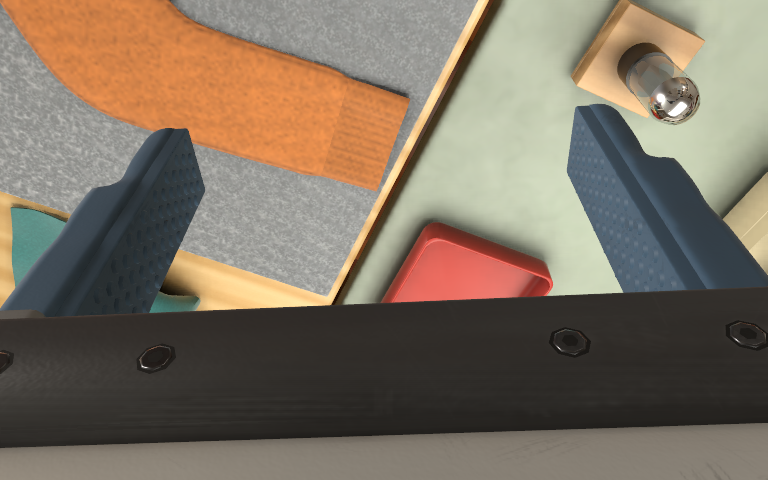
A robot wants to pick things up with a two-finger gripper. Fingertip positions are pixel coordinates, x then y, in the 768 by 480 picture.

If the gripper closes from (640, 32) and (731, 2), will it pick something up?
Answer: No

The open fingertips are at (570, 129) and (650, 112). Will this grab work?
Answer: No

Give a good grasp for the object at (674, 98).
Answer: [[622, 87], [700, 86]]

